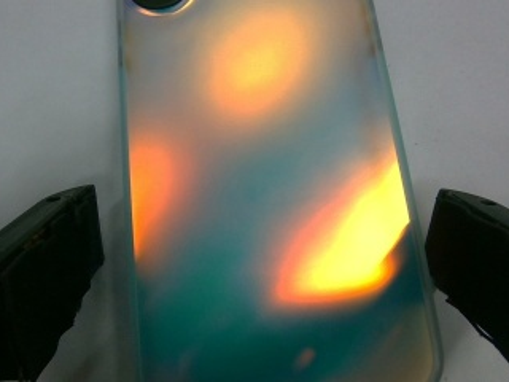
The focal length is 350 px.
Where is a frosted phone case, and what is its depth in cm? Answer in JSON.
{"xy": [283, 298], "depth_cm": 8.4}
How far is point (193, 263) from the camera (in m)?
0.094
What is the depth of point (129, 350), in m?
0.091
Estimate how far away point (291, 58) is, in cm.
10.7
